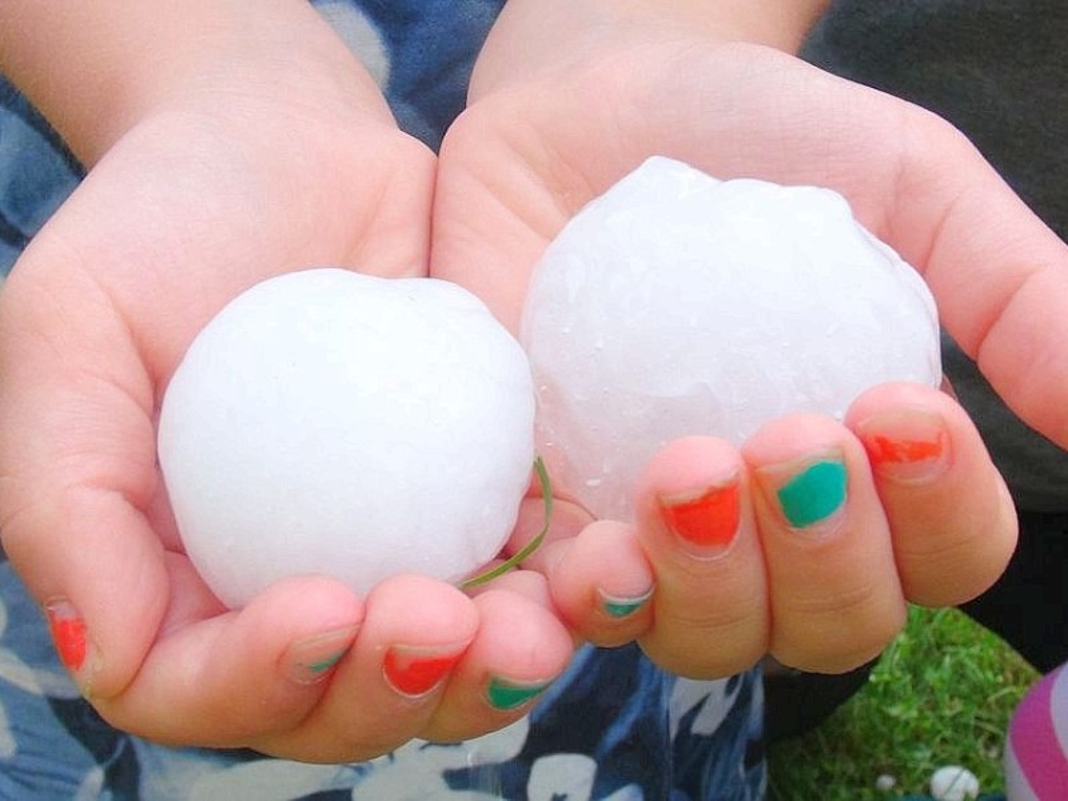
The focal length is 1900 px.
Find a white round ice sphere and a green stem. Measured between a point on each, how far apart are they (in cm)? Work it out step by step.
White round ice sphere: pixel (706, 322), depth ≈ 23.8 cm
Green stem: pixel (530, 544), depth ≈ 24.0 cm
Gap in the image plane ≈ 3.6 cm
Depth gap = 24.0 - 23.8 = 0.2 cm
Straight-line distance = sqrt(gap in the image plane^2 + depth gap^2) = sqrt(3.6^2 + 0.2^2) = 3.6 cm
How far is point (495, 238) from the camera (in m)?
0.277
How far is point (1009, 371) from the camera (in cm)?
23.1
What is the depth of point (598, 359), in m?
0.245
